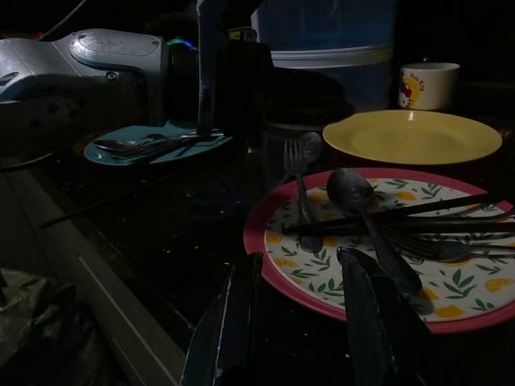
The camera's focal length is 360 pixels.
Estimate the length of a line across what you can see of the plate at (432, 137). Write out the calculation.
Real span ≈ 20.6 cm
Endpoints: (324, 137), (501, 137)
Span in the image = 501 - 324 = 177 px
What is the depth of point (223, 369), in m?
0.06
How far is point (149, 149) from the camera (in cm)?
48.2
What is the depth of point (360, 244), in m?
0.27
